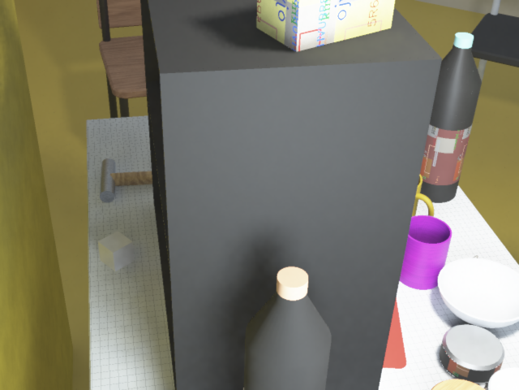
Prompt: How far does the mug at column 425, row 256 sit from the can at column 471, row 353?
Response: 17.3 centimetres

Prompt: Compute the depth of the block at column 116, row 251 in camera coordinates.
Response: 113.0 centimetres

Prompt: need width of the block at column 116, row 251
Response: 6.3 centimetres

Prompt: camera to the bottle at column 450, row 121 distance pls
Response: 123.4 centimetres

